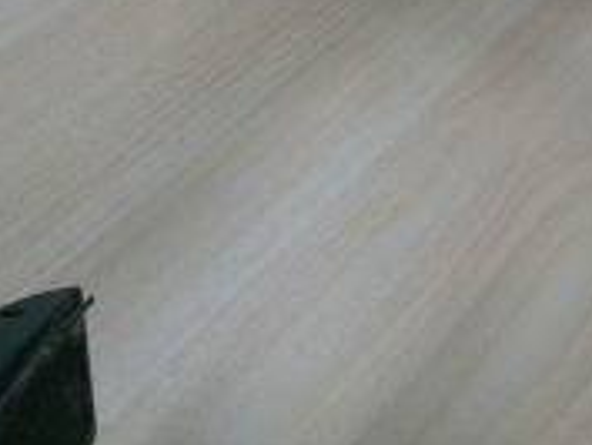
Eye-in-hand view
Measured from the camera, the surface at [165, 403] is 0.125 meters away.
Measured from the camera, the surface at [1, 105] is 0.158 meters away.
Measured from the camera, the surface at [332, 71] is 0.172 meters away.
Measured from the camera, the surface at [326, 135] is 0.161 meters away.
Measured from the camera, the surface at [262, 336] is 0.133 meters away.
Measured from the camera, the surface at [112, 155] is 0.153 meters away.
